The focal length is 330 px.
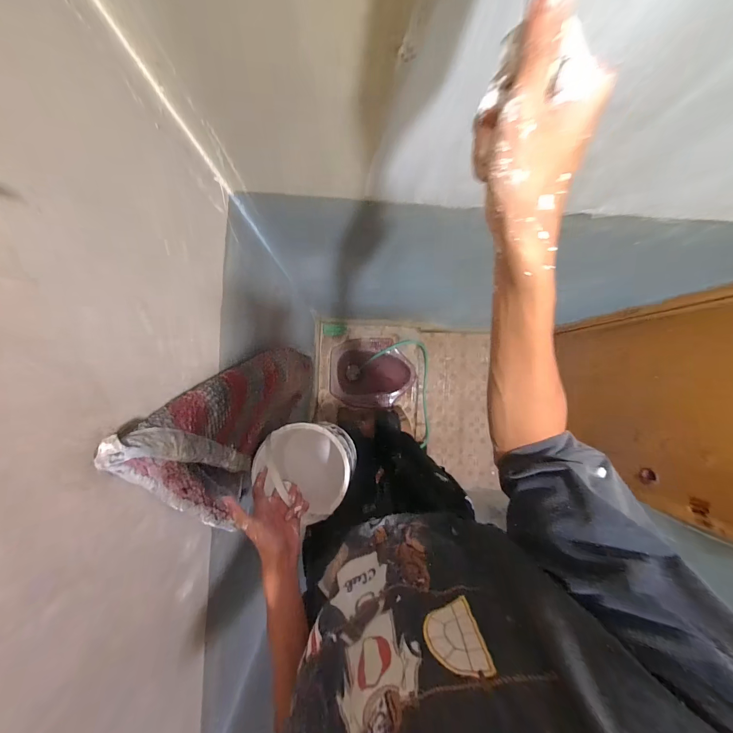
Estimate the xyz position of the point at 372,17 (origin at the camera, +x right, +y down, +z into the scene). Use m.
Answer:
(0.005, -0.294, 0.274)

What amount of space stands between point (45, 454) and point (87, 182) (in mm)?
218

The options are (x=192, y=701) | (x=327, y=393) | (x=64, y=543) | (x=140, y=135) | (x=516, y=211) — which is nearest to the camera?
(x=516, y=211)

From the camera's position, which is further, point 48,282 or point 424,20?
point 424,20

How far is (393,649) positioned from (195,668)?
16.32 inches

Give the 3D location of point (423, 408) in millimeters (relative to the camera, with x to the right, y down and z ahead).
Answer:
(351, 258, 2003)

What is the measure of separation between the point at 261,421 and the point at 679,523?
1.25 meters

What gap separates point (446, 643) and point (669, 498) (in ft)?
3.77

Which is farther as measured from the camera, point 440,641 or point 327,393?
point 327,393

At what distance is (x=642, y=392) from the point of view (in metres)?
1.09

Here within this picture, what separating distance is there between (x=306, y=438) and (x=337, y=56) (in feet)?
2.26

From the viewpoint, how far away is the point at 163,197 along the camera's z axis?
367 mm

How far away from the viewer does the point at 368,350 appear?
186.0cm

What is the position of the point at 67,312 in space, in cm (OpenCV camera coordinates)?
(-23.6, -4.2, 25.6)

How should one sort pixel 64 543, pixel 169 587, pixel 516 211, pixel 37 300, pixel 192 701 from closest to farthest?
pixel 516 211 < pixel 37 300 < pixel 64 543 < pixel 169 587 < pixel 192 701

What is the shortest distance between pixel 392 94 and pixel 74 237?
0.34 m

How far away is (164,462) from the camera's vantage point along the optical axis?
1.193 ft

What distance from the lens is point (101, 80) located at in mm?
278

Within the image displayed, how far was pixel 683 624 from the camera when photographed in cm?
19.5

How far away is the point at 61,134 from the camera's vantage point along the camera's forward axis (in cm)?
24.3

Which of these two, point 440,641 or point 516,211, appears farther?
point 440,641

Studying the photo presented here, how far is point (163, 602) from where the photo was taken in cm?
40.3

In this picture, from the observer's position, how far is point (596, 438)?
125.1 centimetres
